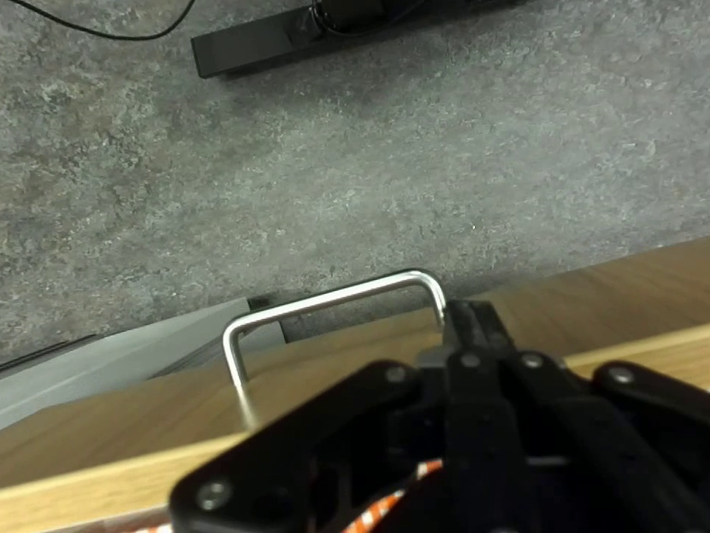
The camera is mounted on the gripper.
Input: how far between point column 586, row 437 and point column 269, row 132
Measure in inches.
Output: 40.3 in
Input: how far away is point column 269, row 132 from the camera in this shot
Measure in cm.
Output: 105.3 cm
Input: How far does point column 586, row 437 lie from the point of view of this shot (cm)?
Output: 9.2 cm
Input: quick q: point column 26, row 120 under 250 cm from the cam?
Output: yes
